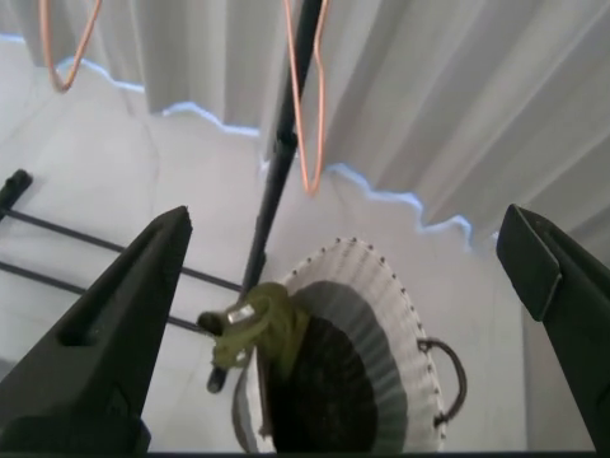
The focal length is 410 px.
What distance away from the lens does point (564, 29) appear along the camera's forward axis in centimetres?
82.6

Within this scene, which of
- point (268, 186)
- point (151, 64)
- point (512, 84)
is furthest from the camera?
point (151, 64)

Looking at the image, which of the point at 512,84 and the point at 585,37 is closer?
the point at 585,37

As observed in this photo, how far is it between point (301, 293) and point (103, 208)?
69.4cm

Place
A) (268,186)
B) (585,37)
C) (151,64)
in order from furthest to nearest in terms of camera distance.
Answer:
(151,64), (585,37), (268,186)

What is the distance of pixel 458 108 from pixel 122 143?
101.4 cm

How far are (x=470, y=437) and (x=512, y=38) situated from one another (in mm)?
1025

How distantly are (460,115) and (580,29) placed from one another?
31.7 cm

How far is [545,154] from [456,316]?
21.48 inches

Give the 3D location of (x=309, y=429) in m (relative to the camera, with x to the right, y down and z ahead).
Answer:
(0.012, 0.505, 1.033)

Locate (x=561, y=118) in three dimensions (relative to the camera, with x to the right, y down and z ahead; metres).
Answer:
(0.623, -0.268, 0.978)

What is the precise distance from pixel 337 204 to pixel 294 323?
0.77 metres

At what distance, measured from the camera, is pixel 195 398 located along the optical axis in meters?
1.02

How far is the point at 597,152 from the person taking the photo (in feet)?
3.33

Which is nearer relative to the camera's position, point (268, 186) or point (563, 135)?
point (268, 186)

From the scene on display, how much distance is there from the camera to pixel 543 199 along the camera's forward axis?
3.927 ft

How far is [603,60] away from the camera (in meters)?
0.85

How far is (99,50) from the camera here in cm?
133.9

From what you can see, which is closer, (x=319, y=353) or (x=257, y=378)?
(x=257, y=378)

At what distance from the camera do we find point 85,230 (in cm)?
116.1

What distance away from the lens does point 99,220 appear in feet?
3.88

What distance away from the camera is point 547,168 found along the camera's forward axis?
3.598ft

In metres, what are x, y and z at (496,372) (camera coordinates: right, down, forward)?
(0.582, 0.435, 1.229)
